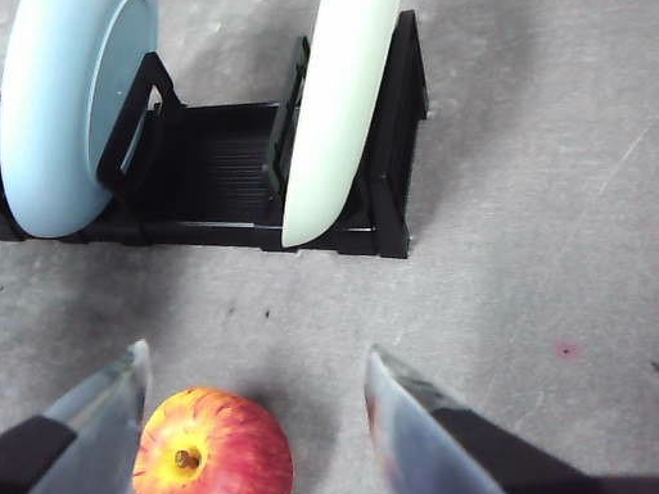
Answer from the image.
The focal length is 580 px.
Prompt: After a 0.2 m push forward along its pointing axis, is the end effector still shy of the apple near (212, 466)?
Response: no

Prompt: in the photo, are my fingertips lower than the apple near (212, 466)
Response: no

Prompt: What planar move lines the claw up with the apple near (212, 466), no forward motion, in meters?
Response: 0.019 m to the left, then 0.103 m down

